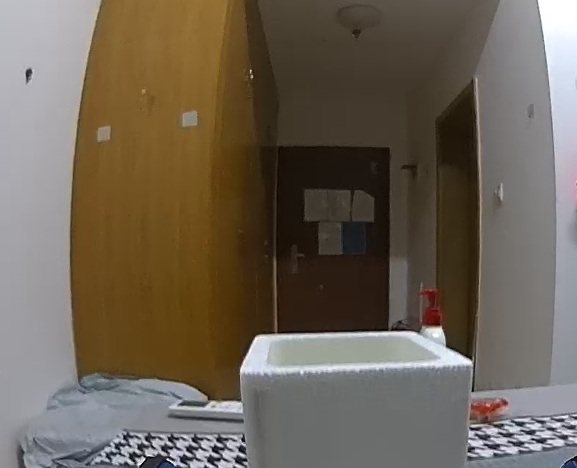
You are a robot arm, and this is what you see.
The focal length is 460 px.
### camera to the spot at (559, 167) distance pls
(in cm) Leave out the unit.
149.3

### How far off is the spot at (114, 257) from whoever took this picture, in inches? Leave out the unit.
66.1

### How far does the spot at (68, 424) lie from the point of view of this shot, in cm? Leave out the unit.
124.0

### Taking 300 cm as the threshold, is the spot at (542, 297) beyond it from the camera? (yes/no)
No

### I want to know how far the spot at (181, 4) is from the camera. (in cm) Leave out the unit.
173.4

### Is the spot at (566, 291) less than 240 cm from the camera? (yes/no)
Yes

